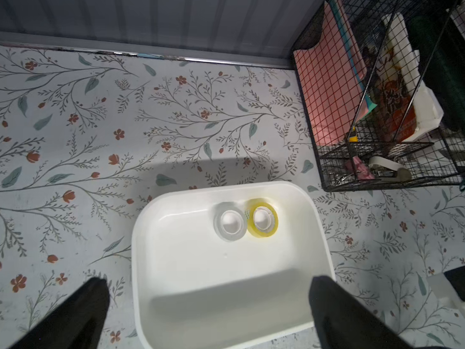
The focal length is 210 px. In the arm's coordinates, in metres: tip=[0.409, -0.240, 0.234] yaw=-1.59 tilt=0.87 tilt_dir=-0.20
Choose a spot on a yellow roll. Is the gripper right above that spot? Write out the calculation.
Yellow roll: at (263, 221)
Going straight down, the gripper lands at: (173, 267)
Offset right in the image ≈ 0.133 m
Offset up in the image ≈ 0.062 m
Image right, in the arm's axes = (cos(yaw), sin(yaw)) = (cos(-1.59), sin(-1.59)) = (-0.019, -1.000)
Image up, in the arm's axes = (-sin(yaw), cos(yaw)) = (1.000, -0.019)
Move = offset right · image right + offset up · image up = 0.133 · (-0.019, -1.000) + 0.062 · (1.000, -0.019) = (0.059, -0.134) m
Goal = tip + move = (0.409, -0.240) + (0.059, -0.134) = (0.468, -0.374) m
Distance to move = √(0.059² + (-0.134)²) = 0.146 m
Lined up (within 0.02 m)? 0.146 ≥ 0.02, so no
